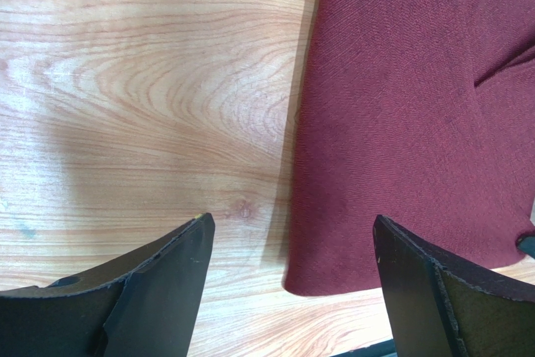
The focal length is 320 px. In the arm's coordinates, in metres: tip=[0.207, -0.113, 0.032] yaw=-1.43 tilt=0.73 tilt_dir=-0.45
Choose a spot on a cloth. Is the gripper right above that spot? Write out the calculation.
Cloth: at (443, 78)
Spot straight below the gripper: (271, 204)
Offset right in the image ≈ 0.115 m
Offset up in the image ≈ 0.068 m
Image right, in the arm's axes = (cos(yaw), sin(yaw)) = (cos(-1.43), sin(-1.43)) = (0.140, -0.990)
Image up, in the arm's axes = (-sin(yaw), cos(yaw)) = (0.990, 0.140)
Move = offset right · image right + offset up · image up = 0.115 · (0.140, -0.990) + 0.068 · (0.990, 0.140) = (0.083, -0.104) m
New position = tip + move = (0.207, -0.113) + (0.083, -0.104) = (0.290, -0.217) m
Length of the move = √(0.083² + (-0.104)²) = 0.133 m
Lined up (within 0.02 m)? 0.133 ≥ 0.02, so no
